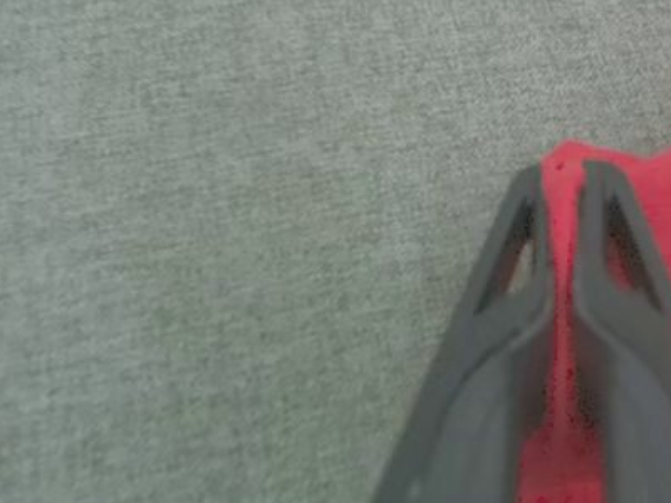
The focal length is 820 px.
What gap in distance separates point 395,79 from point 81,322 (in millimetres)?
61

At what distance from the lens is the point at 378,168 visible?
13.5 cm

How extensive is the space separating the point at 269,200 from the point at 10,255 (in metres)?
0.038

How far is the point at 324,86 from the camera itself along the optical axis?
14.2 cm

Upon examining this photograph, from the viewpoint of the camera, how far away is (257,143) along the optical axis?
0.139m

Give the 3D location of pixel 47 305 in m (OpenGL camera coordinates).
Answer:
(-0.041, -0.007, -0.134)

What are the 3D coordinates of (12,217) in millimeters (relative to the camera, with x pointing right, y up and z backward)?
(-48, 6, -139)

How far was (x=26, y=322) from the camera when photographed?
0.438ft

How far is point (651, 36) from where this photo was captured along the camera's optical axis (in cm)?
13.9

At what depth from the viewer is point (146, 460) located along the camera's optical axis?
0.126m

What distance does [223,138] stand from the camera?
0.140 metres

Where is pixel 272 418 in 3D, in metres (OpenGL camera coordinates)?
(-0.008, -0.024, -0.126)

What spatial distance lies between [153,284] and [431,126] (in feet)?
0.161

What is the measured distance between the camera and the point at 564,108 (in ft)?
0.445

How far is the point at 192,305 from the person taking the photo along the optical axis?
0.431 feet

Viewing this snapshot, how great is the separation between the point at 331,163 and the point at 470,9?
3.9 cm
